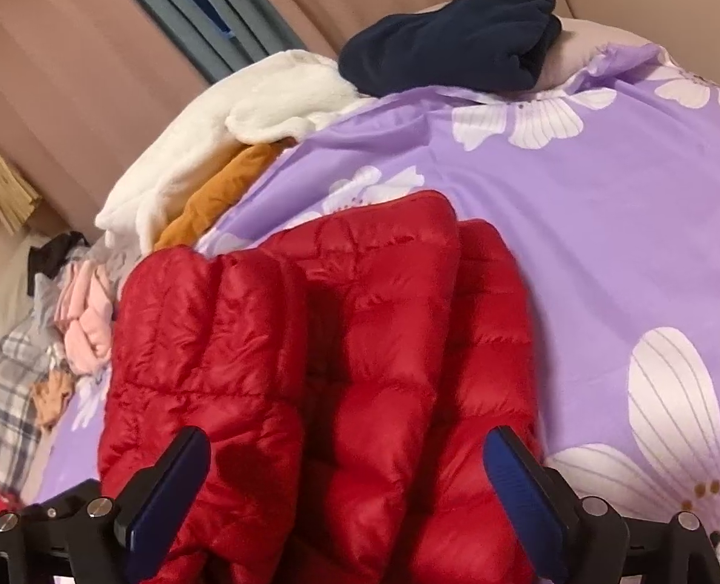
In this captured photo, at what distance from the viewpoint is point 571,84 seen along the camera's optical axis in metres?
0.333

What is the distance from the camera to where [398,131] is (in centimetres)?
45.0

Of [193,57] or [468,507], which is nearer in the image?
[468,507]

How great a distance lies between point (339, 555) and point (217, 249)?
0.534m

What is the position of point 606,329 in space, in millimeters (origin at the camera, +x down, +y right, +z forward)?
(17, 135, 172)

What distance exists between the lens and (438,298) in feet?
0.509

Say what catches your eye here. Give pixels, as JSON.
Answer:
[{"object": "plaid garment", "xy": [6, 396]}]

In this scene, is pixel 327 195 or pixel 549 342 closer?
pixel 549 342

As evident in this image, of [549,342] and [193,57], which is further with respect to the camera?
[193,57]

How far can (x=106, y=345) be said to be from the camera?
0.660 m

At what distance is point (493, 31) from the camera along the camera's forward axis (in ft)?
1.102

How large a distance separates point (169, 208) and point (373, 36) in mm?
432

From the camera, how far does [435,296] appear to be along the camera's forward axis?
0.510 feet

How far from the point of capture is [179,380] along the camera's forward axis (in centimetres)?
13.8

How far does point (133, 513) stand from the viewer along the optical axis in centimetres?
6.1

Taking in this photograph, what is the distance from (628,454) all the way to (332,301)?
0.163 meters

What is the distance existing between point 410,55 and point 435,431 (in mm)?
463

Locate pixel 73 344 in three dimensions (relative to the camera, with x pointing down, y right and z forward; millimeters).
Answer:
(100, -630, 642)
